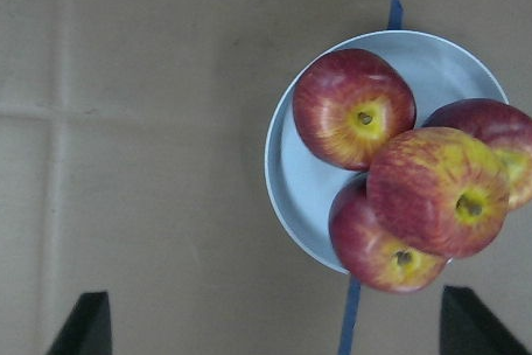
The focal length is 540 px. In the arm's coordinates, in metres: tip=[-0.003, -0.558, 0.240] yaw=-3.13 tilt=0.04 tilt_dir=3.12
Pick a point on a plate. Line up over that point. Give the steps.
Plate: at (443, 74)
Where the gripper would land: (236, 155)
Gap right in the image ≈ 0.150 m
Gap up in the image ≈ 0.058 m
Image right, in the arm's axes = (cos(yaw), sin(yaw)) = (cos(-3.13), sin(-3.13)) = (-1.000, -0.012)
Image up, in the arm's axes = (-sin(yaw), cos(yaw)) = (0.012, -1.000)
Move = gap right * image right + gap up * image up = 0.150 * (-1.000, -0.012) + 0.058 * (0.012, -1.000) = (-0.149, -0.060) m
Goal = tip + move = (-0.003, -0.558) + (-0.149, -0.060) = (-0.152, -0.618) m
Length of the move = sqrt((-0.149)^2 + (-0.060)^2) = 0.161 m
Lined up to begin with (within 0.02 m)? 0.161 >= 0.02, so no
